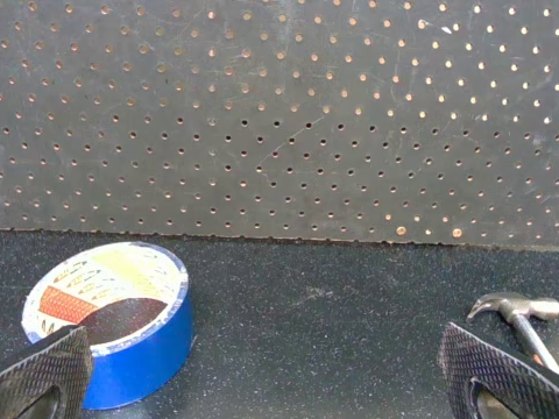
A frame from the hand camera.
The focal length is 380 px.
<question>If the hammer located at 512,304 slides right in the image, does the sideways gap between it and the blue tape roll located at 136,361 get smaller?</question>
<answer>no</answer>
<question>With a left-right mirroring error, which side of the gripper would the hammer located at 512,304 show up on in the camera image, right or left?</question>
<answer>left</answer>
